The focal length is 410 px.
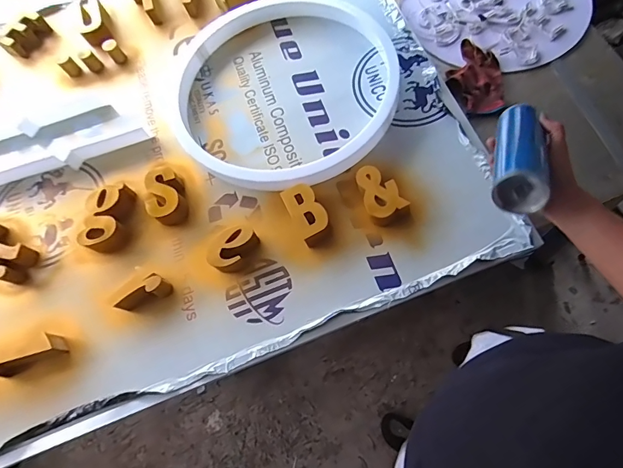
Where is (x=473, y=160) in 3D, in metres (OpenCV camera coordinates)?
(0.329, -0.148, 0.788)

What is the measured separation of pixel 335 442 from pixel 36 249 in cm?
102.1

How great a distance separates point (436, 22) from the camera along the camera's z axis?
3.199 ft

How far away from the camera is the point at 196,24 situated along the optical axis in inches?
43.10

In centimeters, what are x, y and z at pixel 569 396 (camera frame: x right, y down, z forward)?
(24.5, 15.3, 36.1)

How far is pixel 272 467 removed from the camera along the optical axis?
1.39 metres

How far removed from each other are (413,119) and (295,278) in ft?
1.37

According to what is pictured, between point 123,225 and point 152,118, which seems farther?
point 152,118

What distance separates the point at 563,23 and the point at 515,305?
0.86 metres

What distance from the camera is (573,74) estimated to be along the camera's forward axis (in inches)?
33.97

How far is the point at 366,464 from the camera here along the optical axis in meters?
1.32

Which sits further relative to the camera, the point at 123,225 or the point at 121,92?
the point at 121,92

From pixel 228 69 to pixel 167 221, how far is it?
410mm

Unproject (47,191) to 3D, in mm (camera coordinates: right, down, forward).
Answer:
(-551, -93, 958)

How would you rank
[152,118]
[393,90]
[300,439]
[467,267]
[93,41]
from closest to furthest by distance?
[467,267] < [393,90] < [152,118] < [93,41] < [300,439]

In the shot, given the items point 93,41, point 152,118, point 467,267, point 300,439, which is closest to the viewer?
point 467,267

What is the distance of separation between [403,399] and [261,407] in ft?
1.60

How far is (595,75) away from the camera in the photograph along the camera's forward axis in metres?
0.84

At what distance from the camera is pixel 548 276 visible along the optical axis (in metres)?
1.42

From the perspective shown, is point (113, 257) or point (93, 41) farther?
point (93, 41)

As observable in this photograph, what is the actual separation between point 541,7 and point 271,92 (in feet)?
2.31

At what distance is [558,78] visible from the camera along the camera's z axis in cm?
88.1

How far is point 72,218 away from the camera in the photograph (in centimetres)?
92.4
